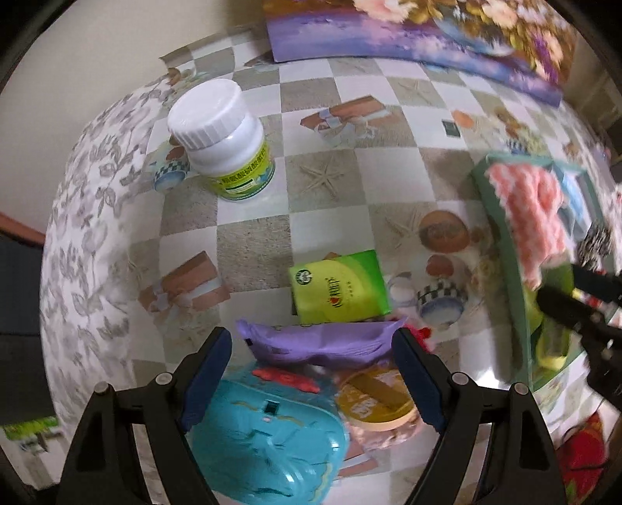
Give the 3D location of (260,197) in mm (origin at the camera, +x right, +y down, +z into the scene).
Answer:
(-44, -62, 203)

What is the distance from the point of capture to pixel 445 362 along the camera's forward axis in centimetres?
16.7

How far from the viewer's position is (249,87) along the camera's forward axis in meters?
0.233

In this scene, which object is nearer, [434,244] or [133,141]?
[434,244]

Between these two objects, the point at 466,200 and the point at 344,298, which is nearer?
the point at 344,298

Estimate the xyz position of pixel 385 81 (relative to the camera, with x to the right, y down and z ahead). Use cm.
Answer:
(9.4, -23.0, 21.8)

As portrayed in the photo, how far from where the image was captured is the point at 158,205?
0.697ft

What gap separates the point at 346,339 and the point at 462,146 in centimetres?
23.5

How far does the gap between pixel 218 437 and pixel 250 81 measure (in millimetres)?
360

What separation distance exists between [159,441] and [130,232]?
24.9cm

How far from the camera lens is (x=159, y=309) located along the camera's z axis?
19.3cm

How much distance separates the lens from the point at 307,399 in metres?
0.108

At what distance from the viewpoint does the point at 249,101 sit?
227 mm

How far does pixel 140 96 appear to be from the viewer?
26.4 cm

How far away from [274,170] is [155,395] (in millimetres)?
184

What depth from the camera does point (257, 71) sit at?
0.785ft

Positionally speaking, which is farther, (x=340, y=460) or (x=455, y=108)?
(x=455, y=108)
